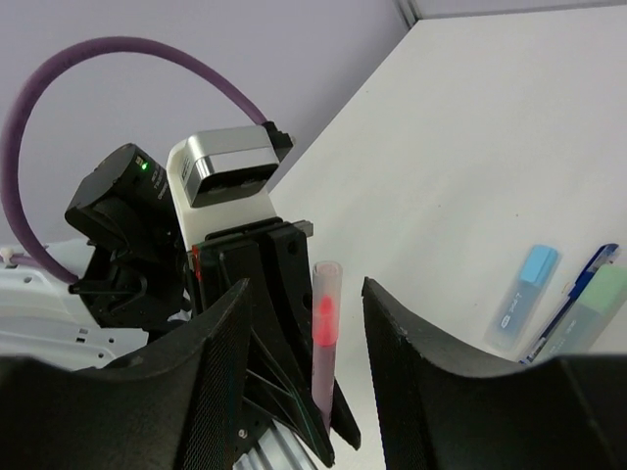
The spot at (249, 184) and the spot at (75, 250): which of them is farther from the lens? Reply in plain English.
The more distant is the spot at (75, 250).
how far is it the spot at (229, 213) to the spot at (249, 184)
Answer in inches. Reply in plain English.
Roughly 1.0 in.
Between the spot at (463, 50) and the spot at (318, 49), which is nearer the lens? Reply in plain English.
The spot at (463, 50) is nearer the lens.
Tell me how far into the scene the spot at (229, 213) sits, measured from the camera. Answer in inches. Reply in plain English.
Approximately 8.6 in.
